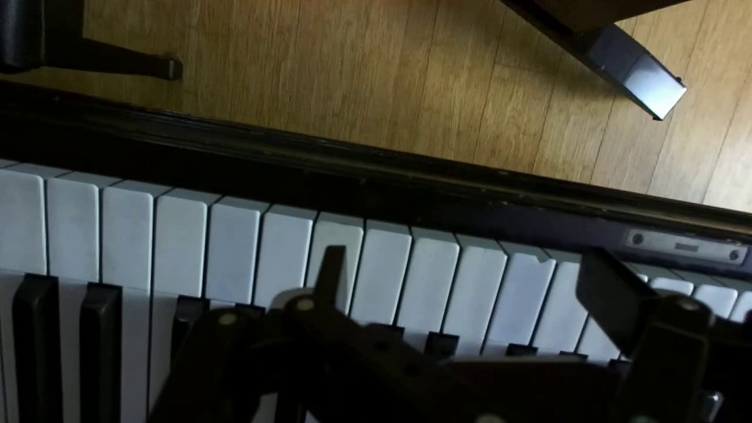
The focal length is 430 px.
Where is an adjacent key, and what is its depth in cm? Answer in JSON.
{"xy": [482, 265], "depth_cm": 20.4}
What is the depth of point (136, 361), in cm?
21.4
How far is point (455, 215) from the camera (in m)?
0.217
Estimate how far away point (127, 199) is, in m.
0.191
